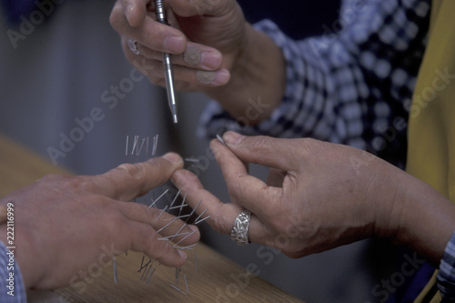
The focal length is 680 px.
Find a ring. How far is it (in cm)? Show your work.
Position in the image: (241, 227)
Opposite edges: (237, 243), (245, 210)
Size in the image = sqrt((245 - 237)^2 + (243 - 210)^2) = 34 px
Physical size: about 2.1 cm
Distance = focal length * physical size / size in the image = 680 * 2.1 / 34 = 42.0 cm
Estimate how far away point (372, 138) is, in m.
0.56
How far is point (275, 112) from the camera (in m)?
0.58
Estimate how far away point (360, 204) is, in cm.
41.0
